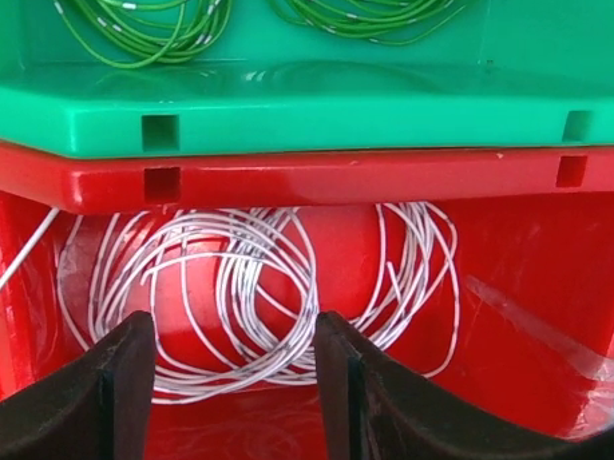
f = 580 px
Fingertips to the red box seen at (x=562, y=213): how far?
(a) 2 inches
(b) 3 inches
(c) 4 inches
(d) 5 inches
c
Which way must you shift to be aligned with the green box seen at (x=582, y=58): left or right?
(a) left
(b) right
b
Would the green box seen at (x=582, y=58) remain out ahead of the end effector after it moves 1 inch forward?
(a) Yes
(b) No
a
